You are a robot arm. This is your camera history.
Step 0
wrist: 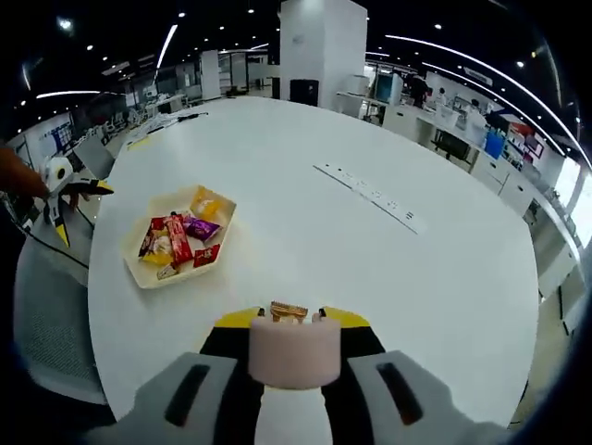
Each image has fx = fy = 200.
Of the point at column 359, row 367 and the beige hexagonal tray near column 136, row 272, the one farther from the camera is the beige hexagonal tray near column 136, row 272.
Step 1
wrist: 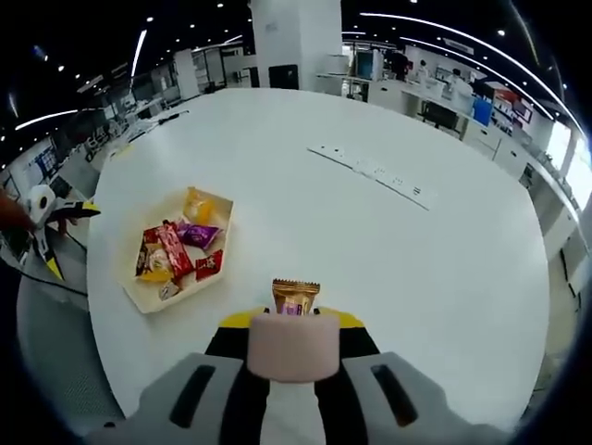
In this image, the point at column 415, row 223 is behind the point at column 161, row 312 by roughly 75 mm.
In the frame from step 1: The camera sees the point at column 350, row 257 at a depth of 240 mm.
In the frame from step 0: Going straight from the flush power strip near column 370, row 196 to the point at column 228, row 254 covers 298 mm.
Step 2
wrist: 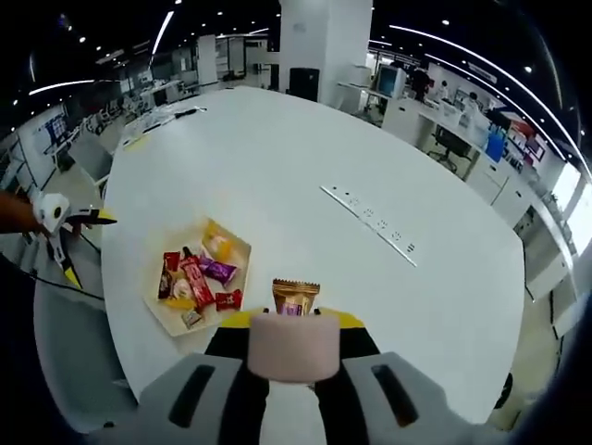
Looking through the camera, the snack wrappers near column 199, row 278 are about 276 mm away.
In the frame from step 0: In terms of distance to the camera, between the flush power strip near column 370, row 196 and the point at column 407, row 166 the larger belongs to the point at column 407, row 166.
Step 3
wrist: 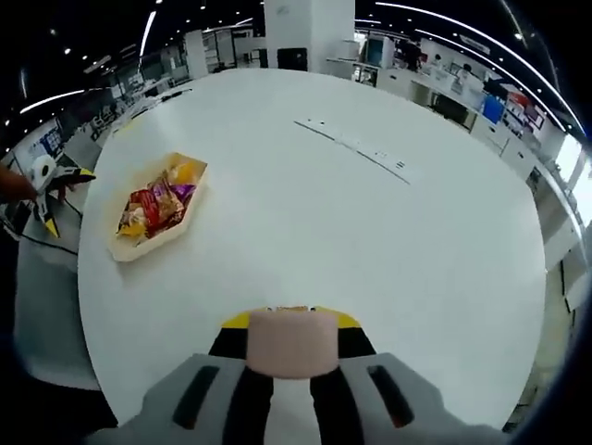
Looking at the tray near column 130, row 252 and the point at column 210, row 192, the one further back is the point at column 210, row 192.
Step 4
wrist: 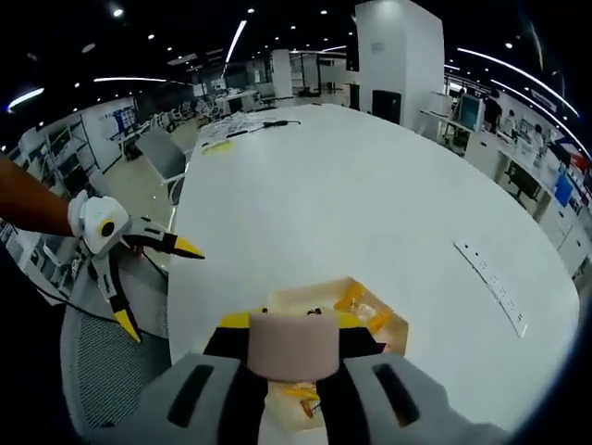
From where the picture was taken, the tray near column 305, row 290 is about 269 mm away.
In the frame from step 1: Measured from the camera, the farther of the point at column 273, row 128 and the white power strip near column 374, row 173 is the point at column 273, row 128.
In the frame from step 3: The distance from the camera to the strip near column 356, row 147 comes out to 343 mm.
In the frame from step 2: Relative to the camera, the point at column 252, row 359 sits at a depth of 57 mm.
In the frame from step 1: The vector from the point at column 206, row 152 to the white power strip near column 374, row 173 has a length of 425 mm.
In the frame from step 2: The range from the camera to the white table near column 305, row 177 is 505 mm.
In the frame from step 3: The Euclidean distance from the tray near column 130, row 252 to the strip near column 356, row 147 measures 413 mm.
